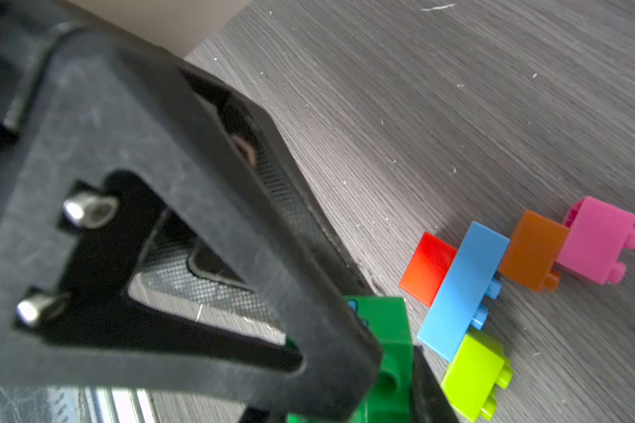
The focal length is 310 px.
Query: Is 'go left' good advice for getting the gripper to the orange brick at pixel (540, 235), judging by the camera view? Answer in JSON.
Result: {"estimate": "no"}
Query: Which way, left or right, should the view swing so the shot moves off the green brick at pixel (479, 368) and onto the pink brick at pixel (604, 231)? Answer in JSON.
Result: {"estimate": "right"}
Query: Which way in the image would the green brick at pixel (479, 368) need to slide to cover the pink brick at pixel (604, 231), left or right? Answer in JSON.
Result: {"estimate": "right"}
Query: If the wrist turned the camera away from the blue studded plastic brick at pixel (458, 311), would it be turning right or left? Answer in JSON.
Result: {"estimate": "left"}
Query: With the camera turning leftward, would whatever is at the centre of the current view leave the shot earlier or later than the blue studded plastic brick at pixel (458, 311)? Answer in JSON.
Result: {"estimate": "later"}
